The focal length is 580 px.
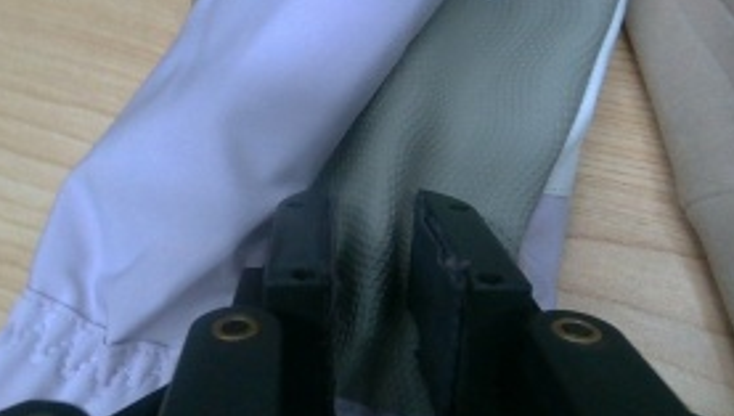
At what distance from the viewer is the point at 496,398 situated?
0.078m

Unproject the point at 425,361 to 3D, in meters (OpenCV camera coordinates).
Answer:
(0.009, 0.024, 0.090)

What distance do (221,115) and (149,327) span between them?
0.123 ft

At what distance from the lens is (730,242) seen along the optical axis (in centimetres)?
12.8

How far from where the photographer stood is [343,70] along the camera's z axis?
0.092 metres

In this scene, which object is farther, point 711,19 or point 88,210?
point 711,19

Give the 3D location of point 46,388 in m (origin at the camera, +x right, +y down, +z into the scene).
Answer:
(-0.059, 0.033, 0.100)

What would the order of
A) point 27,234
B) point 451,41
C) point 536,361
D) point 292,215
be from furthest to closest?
point 27,234 > point 451,41 > point 292,215 > point 536,361

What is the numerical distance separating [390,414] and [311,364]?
0.028m

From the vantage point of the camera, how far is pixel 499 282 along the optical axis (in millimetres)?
78

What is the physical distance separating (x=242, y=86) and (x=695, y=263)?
4.03 inches

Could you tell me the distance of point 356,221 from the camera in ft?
0.340

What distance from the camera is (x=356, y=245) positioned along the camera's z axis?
0.102 metres

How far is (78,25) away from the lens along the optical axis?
172mm

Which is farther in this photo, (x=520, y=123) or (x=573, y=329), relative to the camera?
(x=520, y=123)

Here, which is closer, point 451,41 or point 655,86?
point 451,41

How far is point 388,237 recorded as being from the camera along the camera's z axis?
0.102 meters

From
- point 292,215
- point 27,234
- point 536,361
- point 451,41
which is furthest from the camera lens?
point 27,234

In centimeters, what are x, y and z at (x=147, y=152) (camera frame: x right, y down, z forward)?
(-3.6, -0.9, 9.1)

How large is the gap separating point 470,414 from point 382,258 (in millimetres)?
31

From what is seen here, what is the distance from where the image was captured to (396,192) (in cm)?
10.5

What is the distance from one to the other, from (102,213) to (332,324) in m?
0.044
